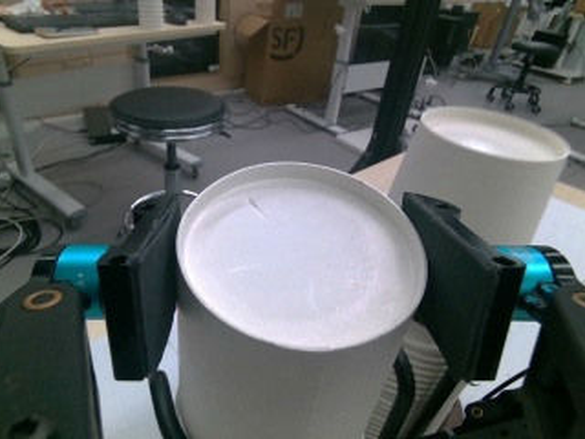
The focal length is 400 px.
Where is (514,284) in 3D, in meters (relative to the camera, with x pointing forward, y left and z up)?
(0.073, -0.039, -0.011)

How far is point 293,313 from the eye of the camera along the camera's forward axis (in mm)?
79

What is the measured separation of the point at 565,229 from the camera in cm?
51.0

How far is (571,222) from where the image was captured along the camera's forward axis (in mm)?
526

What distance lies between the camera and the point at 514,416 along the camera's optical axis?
7.36 inches

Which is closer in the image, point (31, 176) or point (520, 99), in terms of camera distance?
point (31, 176)

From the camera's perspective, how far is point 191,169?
68.80 inches

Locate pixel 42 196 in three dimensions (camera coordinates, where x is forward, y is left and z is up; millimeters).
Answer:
(1406, 938, 86)

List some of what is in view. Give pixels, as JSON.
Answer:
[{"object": "upturned white paper cup", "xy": [298, 302]}]

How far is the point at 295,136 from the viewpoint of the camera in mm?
2291

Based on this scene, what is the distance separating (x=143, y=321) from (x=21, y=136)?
1.705m

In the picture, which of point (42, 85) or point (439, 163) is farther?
point (42, 85)

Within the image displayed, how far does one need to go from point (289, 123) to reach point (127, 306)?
2.444 m

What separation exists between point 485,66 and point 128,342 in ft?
15.748

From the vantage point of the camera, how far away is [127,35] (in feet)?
3.841

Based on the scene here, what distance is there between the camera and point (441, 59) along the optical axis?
4.086m

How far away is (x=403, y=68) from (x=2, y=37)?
1.198 meters
